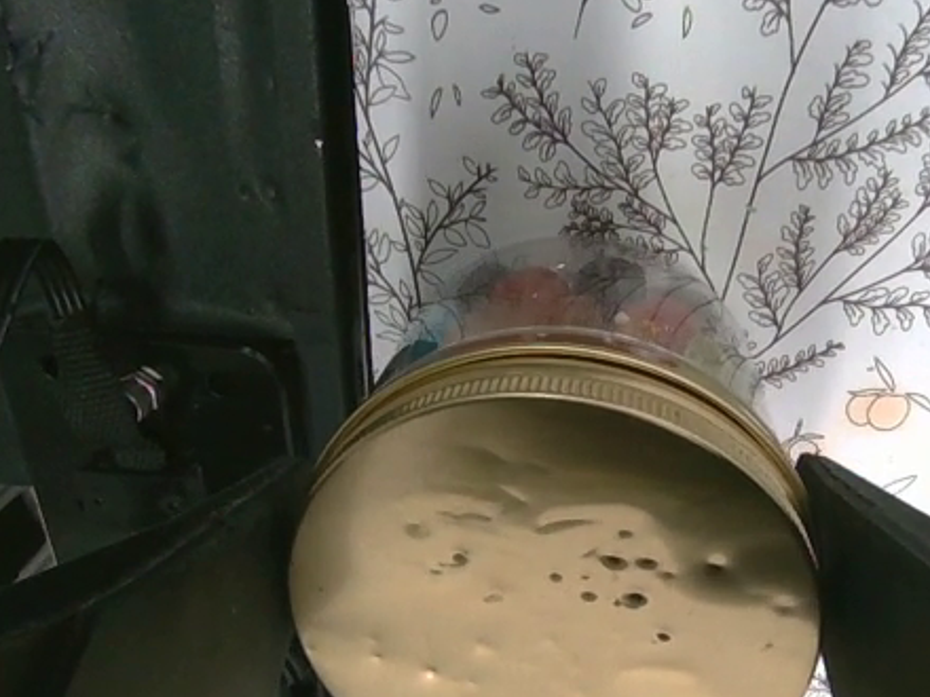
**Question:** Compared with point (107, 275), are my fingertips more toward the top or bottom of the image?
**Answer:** bottom

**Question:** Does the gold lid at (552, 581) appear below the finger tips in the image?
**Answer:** yes

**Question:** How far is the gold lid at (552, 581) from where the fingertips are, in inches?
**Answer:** about 1.4 inches

